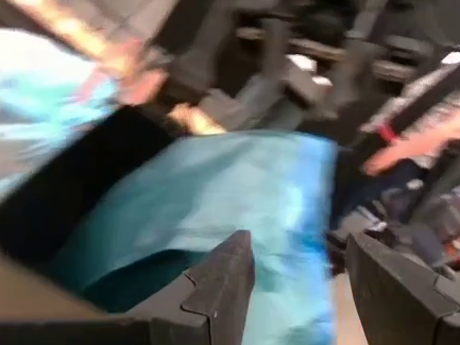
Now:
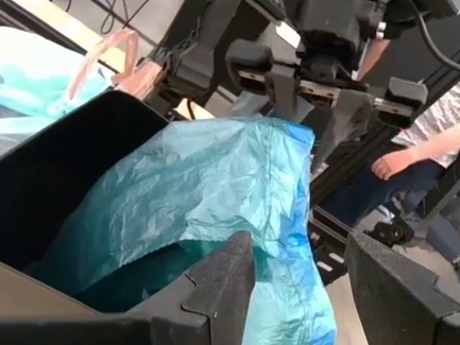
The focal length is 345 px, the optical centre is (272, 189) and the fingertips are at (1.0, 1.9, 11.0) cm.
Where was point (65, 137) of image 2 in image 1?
[83, 151]
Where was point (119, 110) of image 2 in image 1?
[131, 124]
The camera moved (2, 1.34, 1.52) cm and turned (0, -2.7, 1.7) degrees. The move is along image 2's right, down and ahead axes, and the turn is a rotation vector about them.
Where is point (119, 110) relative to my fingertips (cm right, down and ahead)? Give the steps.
In image 1: (131, 124)
Lens distortion: small
Without the rotation = (131, 124) rotated by (0, 2.7, -1.7) degrees = (148, 129)
Disparity in x = 148 - 119 = 29 px
Pixels from centre = 148 - 272 = -124 px
Depth = (focal length × move right - pixels from centre × move ahead) / disparity = (345 × 2 - (-124) × 1.52) / 29 = (690 - (-188.48)) / 29 = 878.48 / 29 = 30.3 cm
Right of the camera = (x - centre x) × depth / focal length = (119 - 272) × 30.3 / 345 = -13.4 cm
Down from the camera = (y - centre y) × depth / focal length = (110 - 189) × 30.3 / 345 = -6.9 cm
From the fingertips = (right, down, depth) - fingertips = (-13.4, -6.9, 30.3) - (1.0, 1.9, 11.0) = (-14.4, -8.8, 19.3) cm
Would the fingertips close on that exact spot? no
